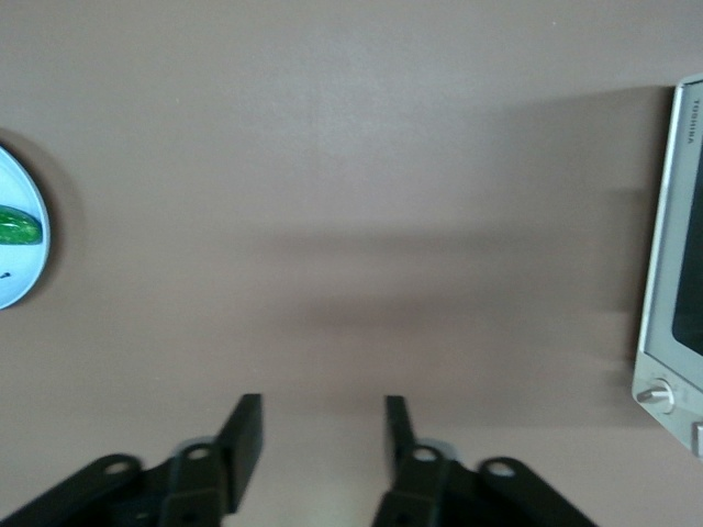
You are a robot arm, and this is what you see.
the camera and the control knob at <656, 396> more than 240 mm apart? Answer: yep
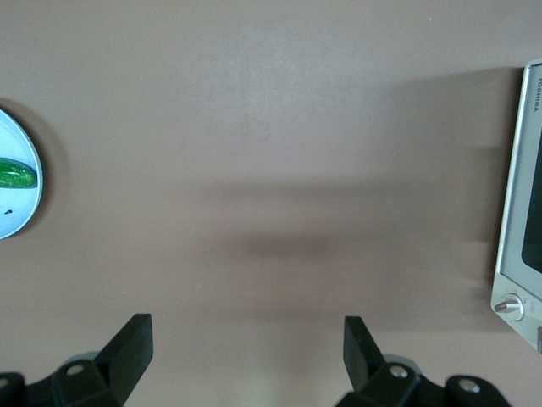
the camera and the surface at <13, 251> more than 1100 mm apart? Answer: nope
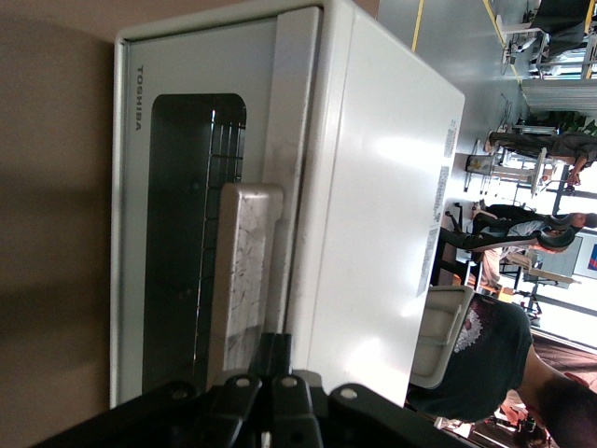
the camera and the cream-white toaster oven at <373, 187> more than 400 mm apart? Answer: nope
